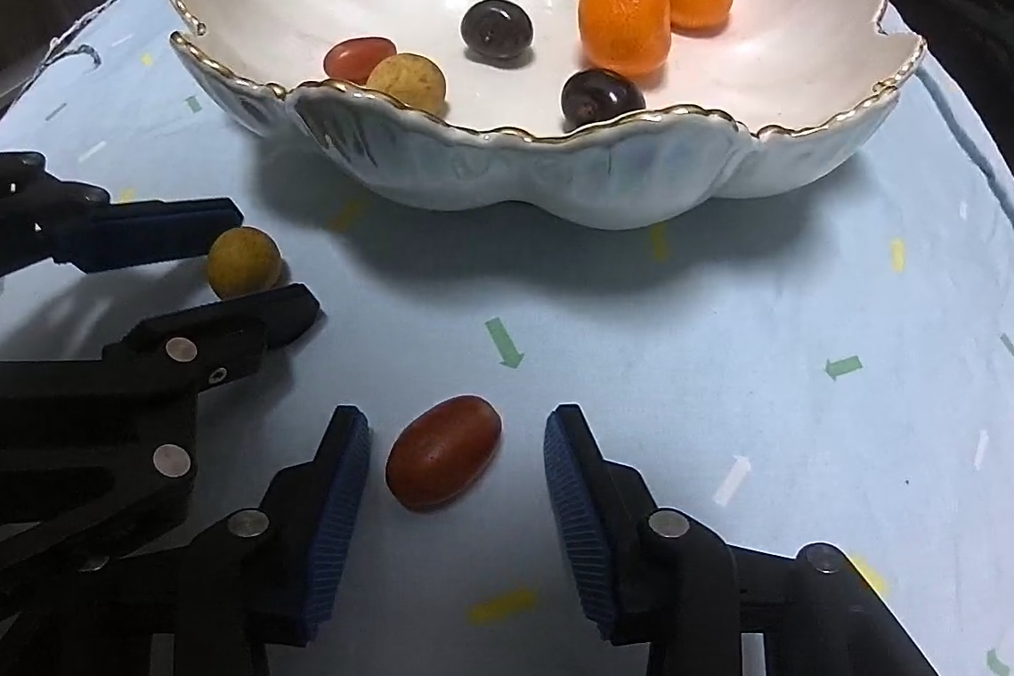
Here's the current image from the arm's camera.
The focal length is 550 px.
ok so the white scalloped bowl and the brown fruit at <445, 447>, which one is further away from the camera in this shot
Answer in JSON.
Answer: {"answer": "white scalloped bowl"}
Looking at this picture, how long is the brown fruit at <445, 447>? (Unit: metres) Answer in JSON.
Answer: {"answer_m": 0.030}
